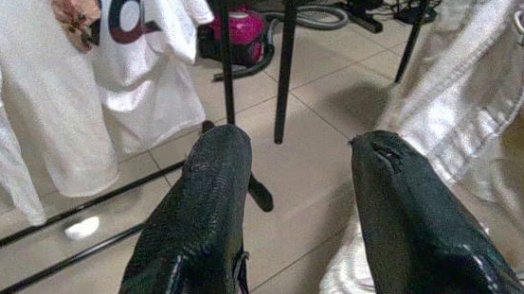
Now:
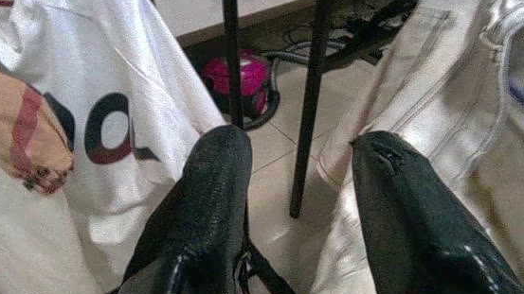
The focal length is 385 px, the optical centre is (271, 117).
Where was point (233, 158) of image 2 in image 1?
on the gripper
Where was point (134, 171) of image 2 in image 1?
[143, 50]
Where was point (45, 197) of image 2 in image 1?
[79, 54]
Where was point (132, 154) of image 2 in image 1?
[142, 35]
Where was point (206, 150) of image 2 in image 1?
on the gripper
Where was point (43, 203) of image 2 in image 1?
[77, 60]
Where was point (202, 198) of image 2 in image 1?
on the gripper
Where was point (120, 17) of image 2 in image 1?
out of view
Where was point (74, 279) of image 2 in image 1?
[95, 135]
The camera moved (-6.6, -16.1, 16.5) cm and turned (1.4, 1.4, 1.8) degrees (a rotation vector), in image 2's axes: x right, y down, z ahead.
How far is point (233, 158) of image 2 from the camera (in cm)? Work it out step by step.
Match in image 1: it moves with the camera, so can't triangulate
Depth by eye ≈ 8.1 cm
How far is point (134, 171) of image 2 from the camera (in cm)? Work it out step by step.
Match in image 1: (143, 50)
Lens distortion: small
Corrected for the turn = (143, 50) rotated by (-1.4, -1.4, -1.8) degrees = (131, 63)
Parallax in y = 63 − 171 = -108 px
Pixels from centre = 63 − 117 = -54 px
Depth = (focal length × move down − pixels from centre × move ahead) / parallax = (385 × (-16.1) − (-54) × 16.5) / (-108) = (-6198.5 − (-891)) / (-108) = -5307.5 / (-108) = 49.1 cm
